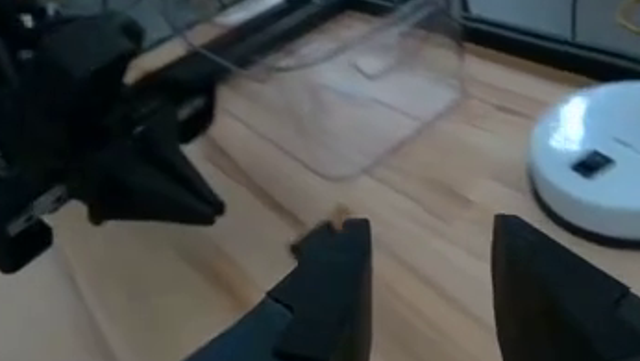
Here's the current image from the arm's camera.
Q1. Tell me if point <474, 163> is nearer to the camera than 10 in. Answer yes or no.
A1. No.

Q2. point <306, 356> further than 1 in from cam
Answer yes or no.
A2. Yes.

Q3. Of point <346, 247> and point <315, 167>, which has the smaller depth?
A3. Point <346, 247>, I think.

